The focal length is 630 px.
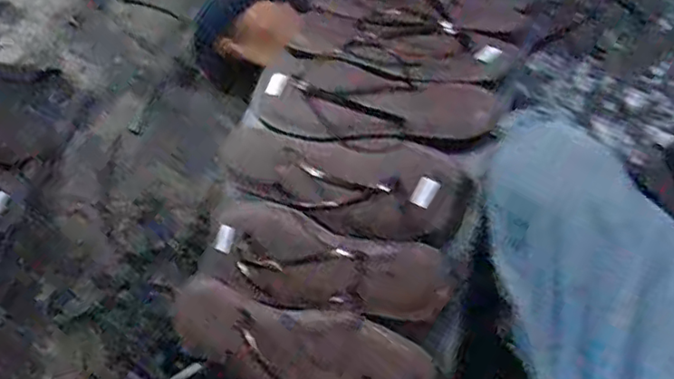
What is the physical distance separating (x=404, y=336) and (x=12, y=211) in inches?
17.94

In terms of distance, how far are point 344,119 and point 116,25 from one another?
392 millimetres

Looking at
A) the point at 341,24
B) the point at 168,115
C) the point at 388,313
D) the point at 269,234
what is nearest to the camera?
the point at 388,313

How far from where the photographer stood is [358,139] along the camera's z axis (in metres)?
0.56

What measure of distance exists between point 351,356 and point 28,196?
0.41 metres

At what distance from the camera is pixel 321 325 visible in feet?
1.77

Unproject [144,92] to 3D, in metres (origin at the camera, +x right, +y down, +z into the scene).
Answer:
(-0.229, -0.115, 0.753)

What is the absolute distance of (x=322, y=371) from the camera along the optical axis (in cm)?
53.2

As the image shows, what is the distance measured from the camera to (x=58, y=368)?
2.106 feet

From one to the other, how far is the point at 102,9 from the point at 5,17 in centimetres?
12.3

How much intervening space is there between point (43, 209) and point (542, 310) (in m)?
0.53

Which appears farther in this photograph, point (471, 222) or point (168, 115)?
point (168, 115)

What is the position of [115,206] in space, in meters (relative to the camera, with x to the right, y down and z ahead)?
(-0.246, 0.019, 0.702)

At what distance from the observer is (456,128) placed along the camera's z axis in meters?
0.55

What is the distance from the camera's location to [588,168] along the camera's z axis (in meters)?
0.50

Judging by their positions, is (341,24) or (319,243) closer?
(319,243)

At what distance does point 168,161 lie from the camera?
714 millimetres

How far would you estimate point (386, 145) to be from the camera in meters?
0.55

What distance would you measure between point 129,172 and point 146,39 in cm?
17.8

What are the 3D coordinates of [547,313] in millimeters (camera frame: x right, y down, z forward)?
(155, 91, 466)

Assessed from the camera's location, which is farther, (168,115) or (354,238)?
(168,115)

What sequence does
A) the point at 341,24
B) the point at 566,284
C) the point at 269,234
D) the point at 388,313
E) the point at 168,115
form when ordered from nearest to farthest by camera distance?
the point at 566,284 → the point at 388,313 → the point at 269,234 → the point at 341,24 → the point at 168,115

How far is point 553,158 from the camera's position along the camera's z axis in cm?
51.2
